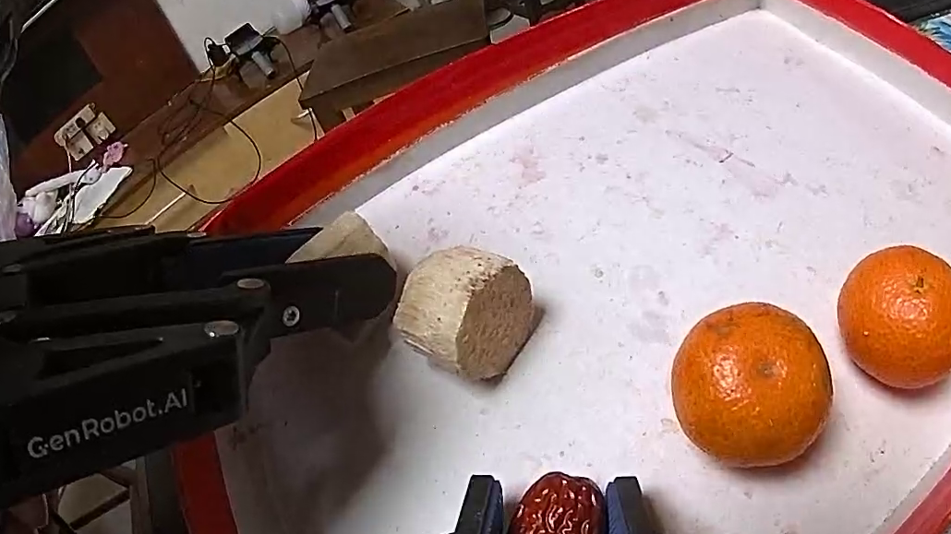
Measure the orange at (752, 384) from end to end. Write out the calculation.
Real span ≈ 3.5 cm
Edges: (752, 302), (752, 466)
Span in pixels = 466 − 302 = 164 px
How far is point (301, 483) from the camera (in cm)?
14.8
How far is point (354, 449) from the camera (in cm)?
15.1
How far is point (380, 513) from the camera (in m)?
0.140
